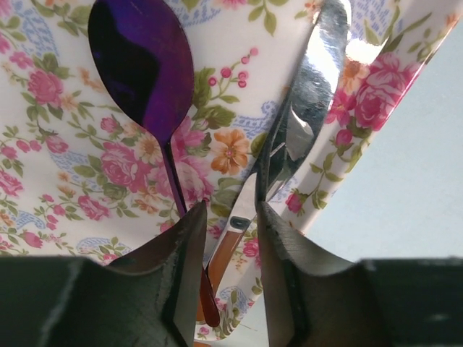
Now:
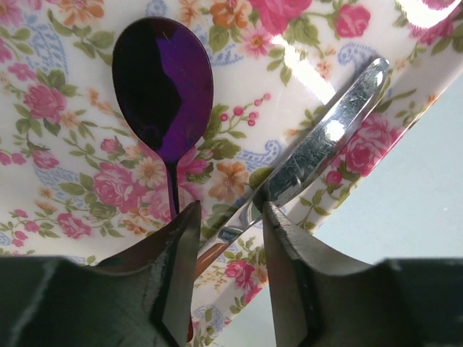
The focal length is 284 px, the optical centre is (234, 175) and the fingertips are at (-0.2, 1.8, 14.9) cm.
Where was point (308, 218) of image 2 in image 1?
[320, 187]
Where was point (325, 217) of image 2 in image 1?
[337, 183]
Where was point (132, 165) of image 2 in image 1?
[133, 143]
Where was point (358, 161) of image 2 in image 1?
[368, 114]
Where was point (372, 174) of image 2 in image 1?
[387, 125]
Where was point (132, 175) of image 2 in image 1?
[134, 153]
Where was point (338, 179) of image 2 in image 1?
[348, 138]
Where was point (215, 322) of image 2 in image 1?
[239, 304]
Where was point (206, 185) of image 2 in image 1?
[207, 158]
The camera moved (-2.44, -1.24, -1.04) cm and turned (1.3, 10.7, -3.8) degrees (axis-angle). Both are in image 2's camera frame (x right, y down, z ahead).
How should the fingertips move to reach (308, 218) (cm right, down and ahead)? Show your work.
In image 1: (320, 187)
Lens distortion: small
Corrected for the turn = (320, 187) rotated by (-1.3, -10.7, 3.8) degrees = (264, 197)
Shift in x = 264 − 308 = -44 px
Pixels from centre = 264 − 234 = 30 px
Depth = (focal length × move right − pixels from centre × move ahead) / shift = (284 × (-2.44) − 30 × (-1.04)) / (-44) = (-692.96 − (-31.2)) / (-44) = -661.76 / (-44) = 15.0 cm
Right of the camera = (x − centre x) × depth / focal length = (308 − 234) × 15.0 / 284 = 3.9 cm
Down from the camera = (y − centre y) × depth / focal length = (218 − 175) × 15.0 / 284 = 2.3 cm
Offset = (right, down, depth) − fingertips = (3.9, 2.3, 15.0) − (-0.2, 1.8, 14.9) = (4.1, 0.5, 0.1) cm
Between the fingers? maybe
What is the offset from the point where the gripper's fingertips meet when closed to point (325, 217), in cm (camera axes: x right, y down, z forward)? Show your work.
In image 1: (337, 183)
Lens distortion: small
Corrected for the turn = (337, 183) rotated by (-1.3, -10.7, 3.8) degrees = (279, 194)
Shift in x = 279 − 325 = -46 px
Pixels from centre = 279 − 234 = 45 px
Depth = (focal length × move right − pixels from centre × move ahead) / shift = (284 × (-2.44) − 45 × (-1.04)) / (-46) = (-692.96 − (-46.8)) / (-46) = -646.16 / (-46) = 14.0 cm
Right of the camera = (x − centre x) × depth / focal length = (325 − 234) × 14.0 / 284 = 4.5 cm
Down from the camera = (y − centre y) × depth / focal length = (217 − 175) × 14.0 / 284 = 2.1 cm
Offset = (right, down, depth) − fingertips = (4.5, 2.1, 14.0) − (-0.2, 1.8, 14.9) = (4.7, 0.3, -0.9) cm
Between the fingers? maybe
